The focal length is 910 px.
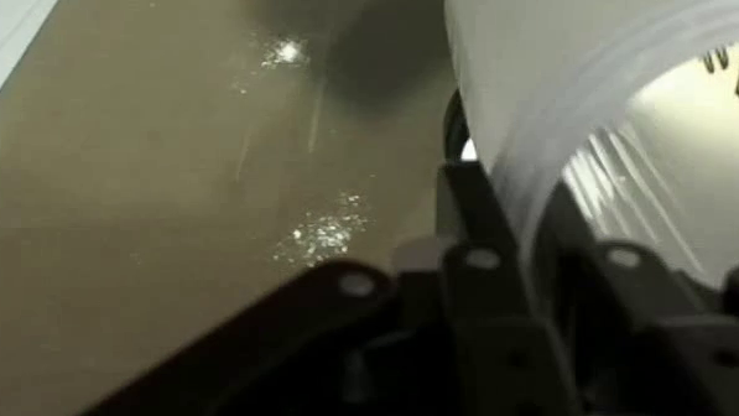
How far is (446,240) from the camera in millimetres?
148

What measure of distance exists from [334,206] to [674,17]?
0.357 meters

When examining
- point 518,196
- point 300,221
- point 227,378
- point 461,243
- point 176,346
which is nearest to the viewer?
point 227,378

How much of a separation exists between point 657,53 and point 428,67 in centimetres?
30.1

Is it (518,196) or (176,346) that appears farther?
(176,346)

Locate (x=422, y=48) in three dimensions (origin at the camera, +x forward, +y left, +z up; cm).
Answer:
(44.0, -2.6, 7.8)

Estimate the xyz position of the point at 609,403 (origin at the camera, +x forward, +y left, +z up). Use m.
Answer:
(0.129, -0.033, -0.027)

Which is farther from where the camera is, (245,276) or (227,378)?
(245,276)

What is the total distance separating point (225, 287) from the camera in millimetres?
535

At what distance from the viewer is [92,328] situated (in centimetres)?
55.9

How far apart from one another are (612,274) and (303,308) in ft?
0.144

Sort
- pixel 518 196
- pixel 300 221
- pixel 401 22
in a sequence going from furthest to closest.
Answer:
pixel 300 221 → pixel 401 22 → pixel 518 196

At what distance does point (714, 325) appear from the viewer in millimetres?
108

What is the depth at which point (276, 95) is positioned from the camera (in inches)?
18.02

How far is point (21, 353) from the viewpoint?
572 millimetres

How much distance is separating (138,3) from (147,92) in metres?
0.049

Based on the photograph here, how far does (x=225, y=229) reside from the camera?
51.0 centimetres

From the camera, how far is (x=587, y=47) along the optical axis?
15.4 cm

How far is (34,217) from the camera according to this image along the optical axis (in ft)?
1.667

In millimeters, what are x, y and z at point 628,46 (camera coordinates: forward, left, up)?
(150, -43, 27)

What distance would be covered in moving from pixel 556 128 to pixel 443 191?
23mm

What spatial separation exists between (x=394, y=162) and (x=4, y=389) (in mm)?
309

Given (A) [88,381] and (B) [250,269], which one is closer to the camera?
(B) [250,269]
